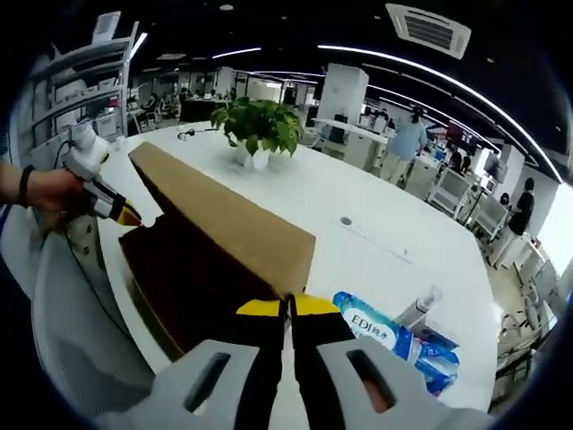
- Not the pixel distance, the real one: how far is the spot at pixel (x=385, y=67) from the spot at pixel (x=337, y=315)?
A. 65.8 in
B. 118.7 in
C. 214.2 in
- C. 214.2 in
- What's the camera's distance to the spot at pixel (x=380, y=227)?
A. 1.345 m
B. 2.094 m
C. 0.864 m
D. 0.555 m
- D. 0.555 m
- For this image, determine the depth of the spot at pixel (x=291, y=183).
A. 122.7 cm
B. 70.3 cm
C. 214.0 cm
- B. 70.3 cm
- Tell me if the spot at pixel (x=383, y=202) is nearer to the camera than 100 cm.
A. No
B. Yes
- B. Yes
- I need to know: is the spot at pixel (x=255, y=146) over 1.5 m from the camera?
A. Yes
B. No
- B. No
